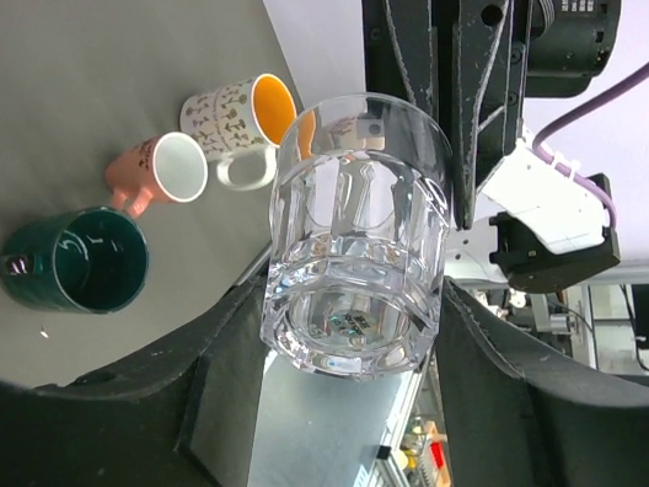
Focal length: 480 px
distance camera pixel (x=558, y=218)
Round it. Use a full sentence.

From the viewpoint of this photo, pixel (x=558, y=218) is 42 centimetres away.

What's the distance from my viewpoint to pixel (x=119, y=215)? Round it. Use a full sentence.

In camera coordinates, pixel (x=119, y=215) has a depth of 42 centimetres.

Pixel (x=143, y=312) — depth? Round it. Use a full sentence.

The distance from the camera to pixel (x=143, y=312) comes out to 53 centimetres.

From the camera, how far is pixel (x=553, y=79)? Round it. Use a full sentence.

Pixel (x=553, y=79) is at a depth of 28 centimetres.

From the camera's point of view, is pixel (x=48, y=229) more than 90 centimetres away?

No.

